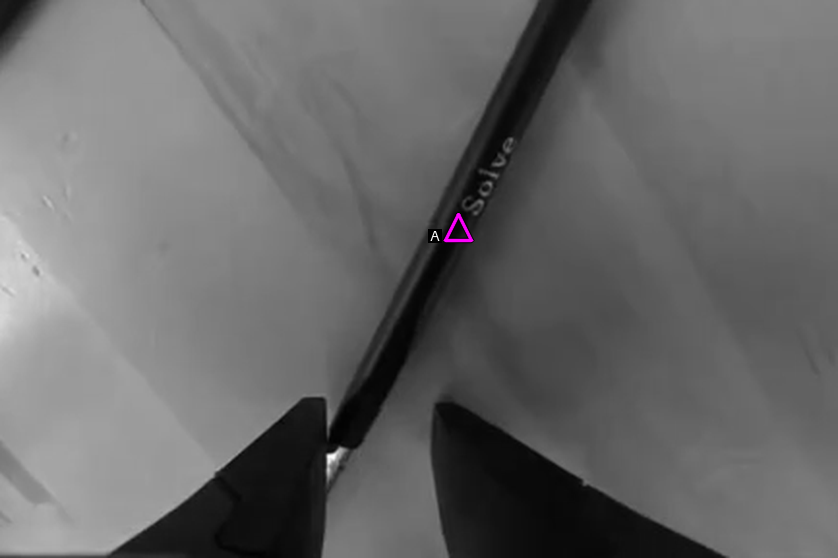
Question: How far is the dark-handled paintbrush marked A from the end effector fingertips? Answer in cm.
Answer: Distance is 3.9 centimeters.

